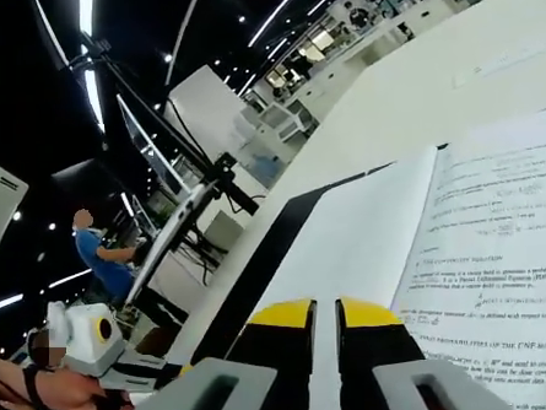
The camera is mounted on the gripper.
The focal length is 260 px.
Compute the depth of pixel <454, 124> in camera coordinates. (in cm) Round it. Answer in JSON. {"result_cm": 21}
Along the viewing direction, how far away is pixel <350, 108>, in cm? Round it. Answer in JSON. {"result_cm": 59}
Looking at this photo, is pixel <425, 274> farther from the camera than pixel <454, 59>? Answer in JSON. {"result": false}
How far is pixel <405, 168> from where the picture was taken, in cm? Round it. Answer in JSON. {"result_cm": 22}
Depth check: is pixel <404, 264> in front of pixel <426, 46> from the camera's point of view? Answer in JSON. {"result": true}
